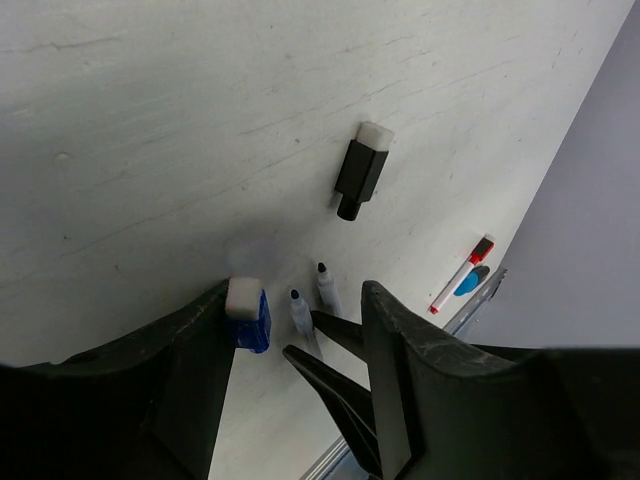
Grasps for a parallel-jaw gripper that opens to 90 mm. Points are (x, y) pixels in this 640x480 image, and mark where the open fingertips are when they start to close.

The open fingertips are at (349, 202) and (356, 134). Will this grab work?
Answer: No

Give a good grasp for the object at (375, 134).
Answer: [[314, 248], [402, 88]]

